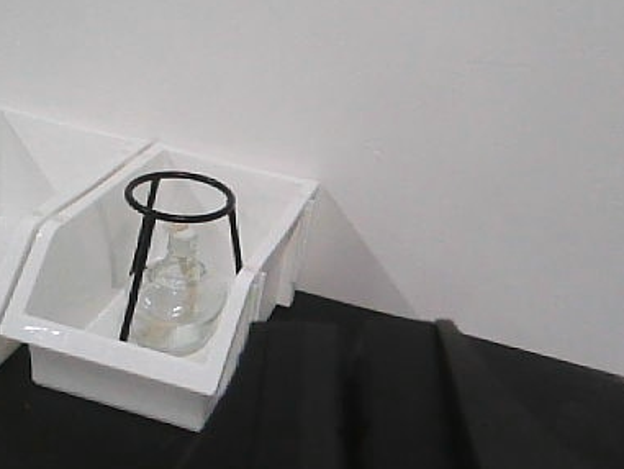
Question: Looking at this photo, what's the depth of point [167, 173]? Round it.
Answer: about 65cm

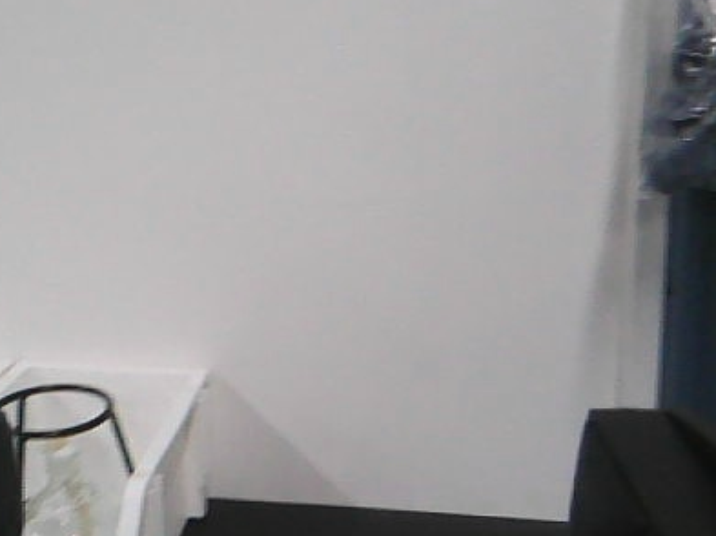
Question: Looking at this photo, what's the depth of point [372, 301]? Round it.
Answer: about 70cm

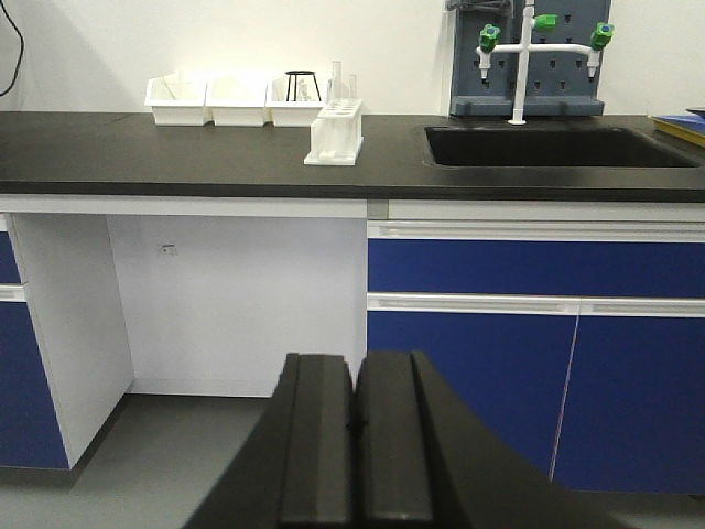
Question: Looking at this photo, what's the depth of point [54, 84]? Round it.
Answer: about 167cm

